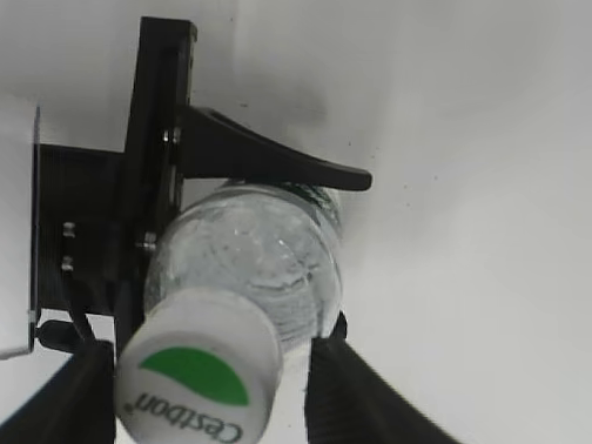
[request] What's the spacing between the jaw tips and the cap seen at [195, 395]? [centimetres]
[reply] 2.2 centimetres
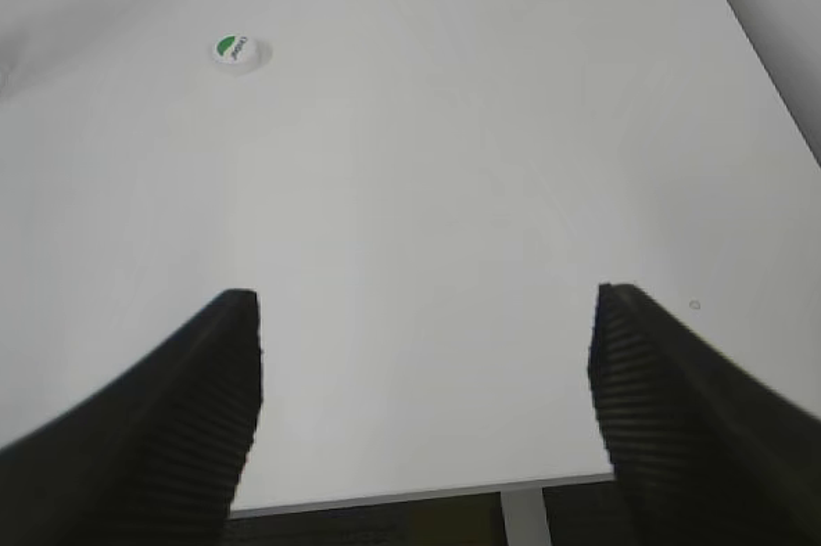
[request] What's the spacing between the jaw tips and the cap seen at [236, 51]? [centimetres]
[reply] 36.1 centimetres
